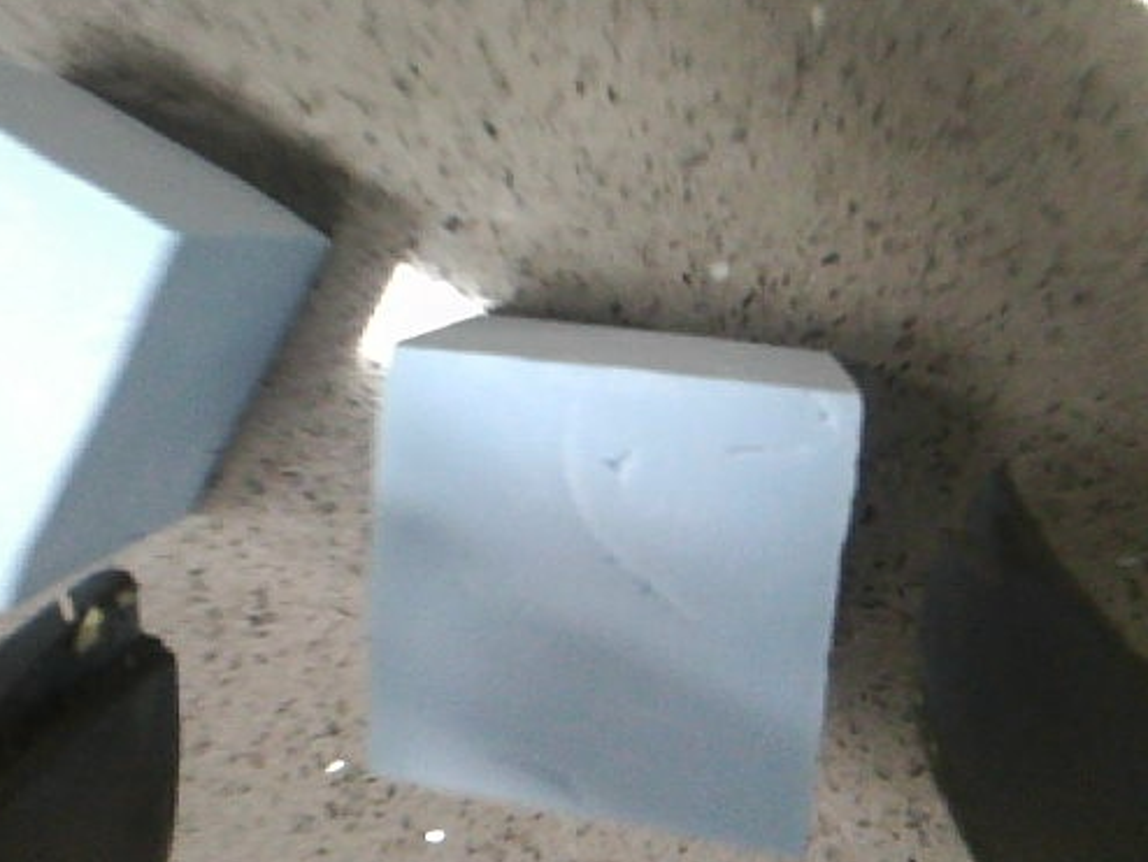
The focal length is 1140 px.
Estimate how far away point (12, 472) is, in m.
0.155
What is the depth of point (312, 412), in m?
0.209
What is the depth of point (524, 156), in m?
0.198
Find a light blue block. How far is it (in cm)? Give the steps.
Pixel: (616, 505)
Edge pixels: (378, 545), (832, 606)
Apparent size = sqrt((832 - 378)**2 + (606 - 545)**2) = 458 px
Actual size ~ 5.7 cm
Depth = focal length * actual size / apparent size = 1140 * 5.7 / 458 = 14.2 cm
